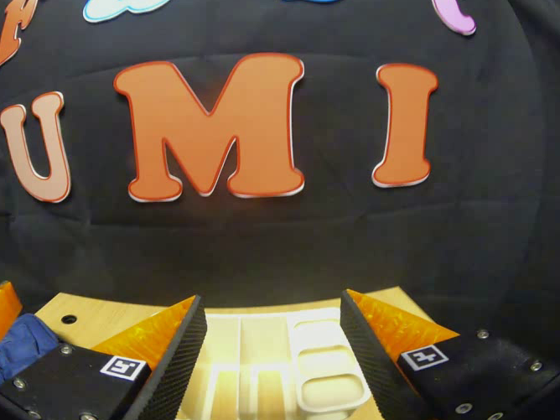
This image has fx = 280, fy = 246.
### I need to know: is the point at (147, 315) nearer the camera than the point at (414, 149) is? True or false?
false

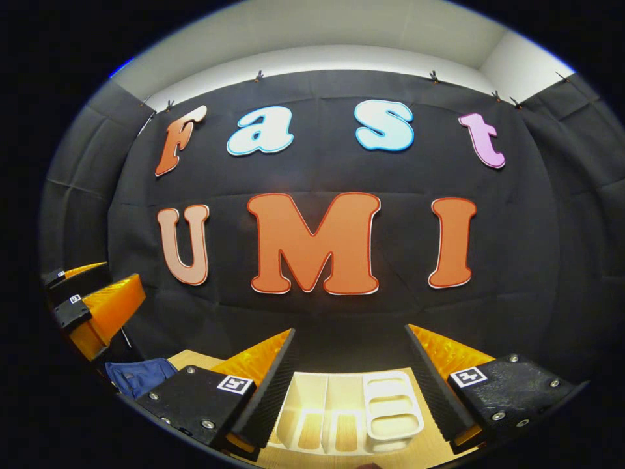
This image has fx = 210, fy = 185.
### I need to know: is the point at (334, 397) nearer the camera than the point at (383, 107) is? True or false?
true

